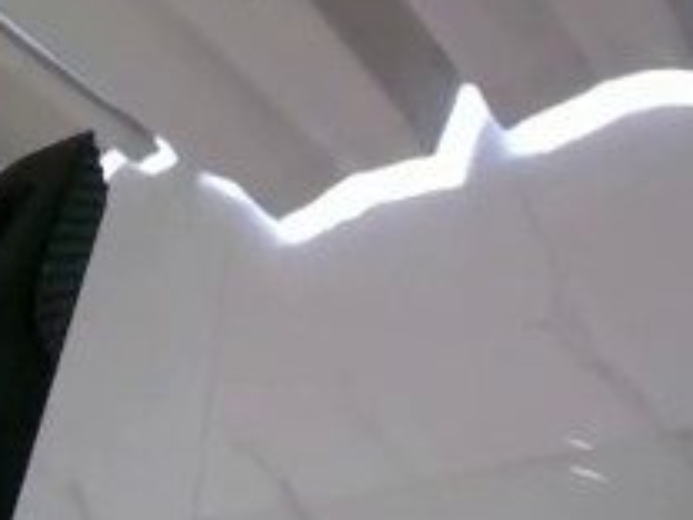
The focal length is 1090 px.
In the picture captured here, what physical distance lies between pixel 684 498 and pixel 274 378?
0.54 metres

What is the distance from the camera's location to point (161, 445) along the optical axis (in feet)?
4.77

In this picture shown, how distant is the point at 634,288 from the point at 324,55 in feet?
1.55

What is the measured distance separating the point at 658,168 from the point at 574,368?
25.0 centimetres

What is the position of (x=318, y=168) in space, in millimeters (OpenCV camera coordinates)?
(-37, -126, 1494)

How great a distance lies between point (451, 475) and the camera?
1223 millimetres

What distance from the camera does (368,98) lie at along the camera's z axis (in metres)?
1.38

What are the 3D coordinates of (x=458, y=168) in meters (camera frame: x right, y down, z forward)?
(0.141, -0.117, 1.371)

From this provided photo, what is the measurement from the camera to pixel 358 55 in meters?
1.34

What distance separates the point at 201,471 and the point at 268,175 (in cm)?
40.1

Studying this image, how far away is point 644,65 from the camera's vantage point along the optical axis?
129.5 centimetres

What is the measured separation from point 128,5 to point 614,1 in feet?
1.94

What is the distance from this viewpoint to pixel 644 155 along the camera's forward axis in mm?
1245

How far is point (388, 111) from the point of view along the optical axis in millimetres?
1398

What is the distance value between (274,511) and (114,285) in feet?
1.50

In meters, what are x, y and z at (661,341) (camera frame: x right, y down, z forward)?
(0.338, 0.087, 1.157)

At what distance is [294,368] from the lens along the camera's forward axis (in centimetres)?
139.2

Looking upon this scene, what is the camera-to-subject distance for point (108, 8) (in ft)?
4.38
